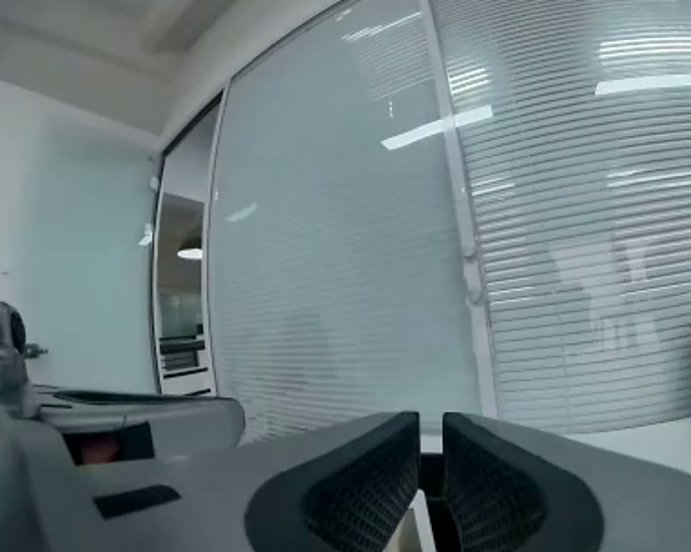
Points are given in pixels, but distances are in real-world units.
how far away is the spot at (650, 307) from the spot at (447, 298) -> 0.447 metres
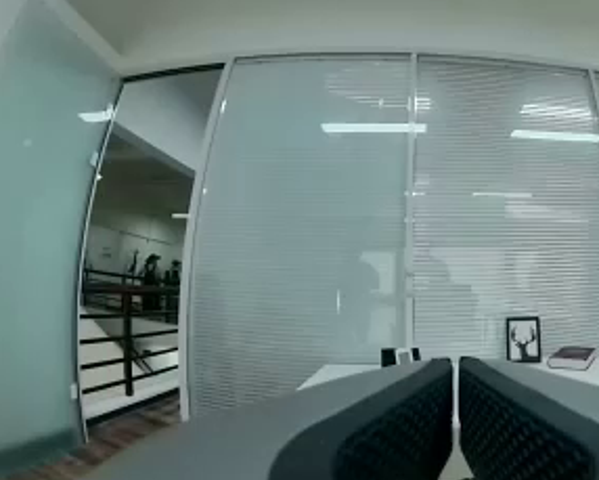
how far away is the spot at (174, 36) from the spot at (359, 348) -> 2.392 metres
